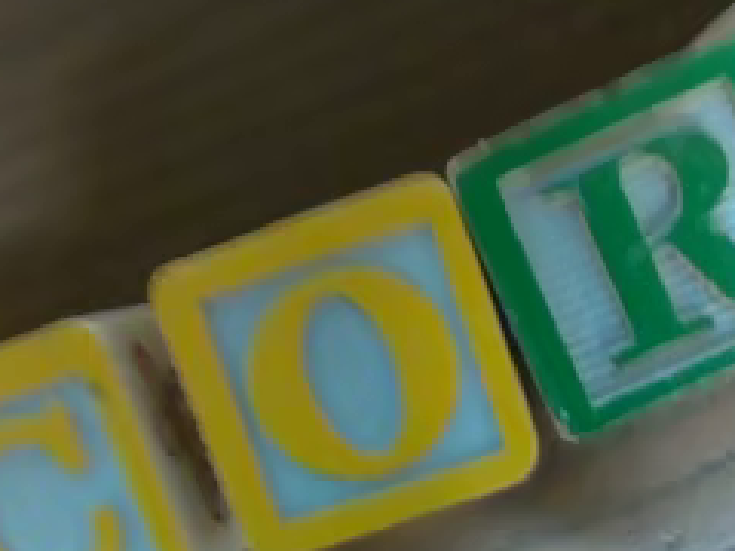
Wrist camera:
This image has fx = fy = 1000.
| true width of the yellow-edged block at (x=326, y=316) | 2.9 cm. |
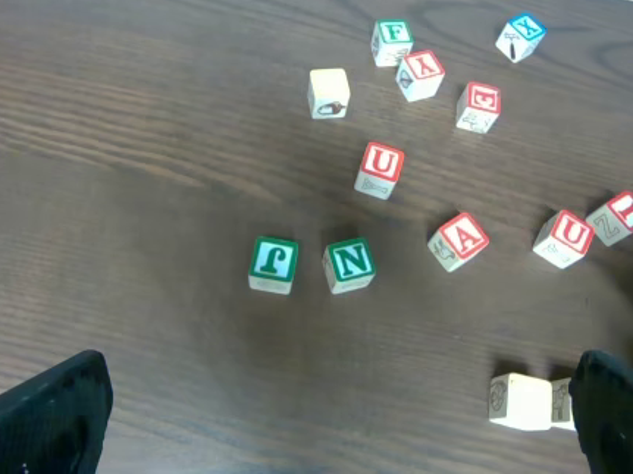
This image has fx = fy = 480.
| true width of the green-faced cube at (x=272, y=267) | 2.9 cm. |
